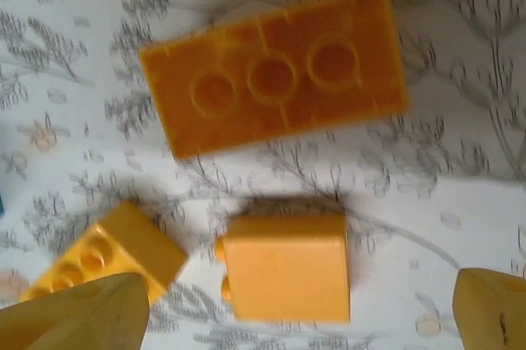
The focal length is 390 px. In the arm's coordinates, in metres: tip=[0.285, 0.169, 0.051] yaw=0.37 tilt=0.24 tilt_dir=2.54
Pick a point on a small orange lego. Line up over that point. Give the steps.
Small orange lego: pixel (285, 266)
Going straight down, the gripper lands at: (311, 236)
Error right in the image ≈ -0.008 m
Error up in the image ≈ -0.010 m
Image right, in the arm's axes = (cos(yaw), sin(yaw)) = (cos(0.37), sin(0.37)) = (0.932, 0.362)
Image up, in the arm's axes = (-sin(yaw), cos(yaw)) = (-0.362, 0.932)
Move = error right × image right + error up × image up = -0.008 × (0.932, 0.362) + (-0.010) × (-0.362, 0.932) = (-0.004, -0.012) m
Target = tip + move = (0.285, 0.169) + (-0.004, -0.012) = (0.281, 0.157) m
Length of the move = √((-0.004)² + (-0.012)²) = 0.013 m
Lined up before the move (within 0.02 m)? 0.013 < 0.02, so yes
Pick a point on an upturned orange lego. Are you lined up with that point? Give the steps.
Upturned orange lego: pixel (273, 68)
Going straight down, the gripper lands at: (311, 236)
Error right in the image ≈ -0.008 m
Error up in the image ≈ 0.050 m
Image right, in the arm's axes = (cos(yaw), sin(yaw)) = (cos(0.37), sin(0.37)) = (0.932, 0.362)
Image up, in the arm's axes = (-sin(yaw), cos(yaw)) = (-0.362, 0.932)
Move = error right × image right + error up × image up = -0.008 × (0.932, 0.362) + 0.050 × (-0.362, 0.932) = (-0.026, 0.044) m
Target = tip + move = (0.285, 0.169) + (-0.026, 0.044) = (0.259, 0.213) m
Length of the move = √((-0.026)² + 0.044²) = 0.051 m
Lined up (within 0.02 m)? 0.051 ≥ 0.02, so no
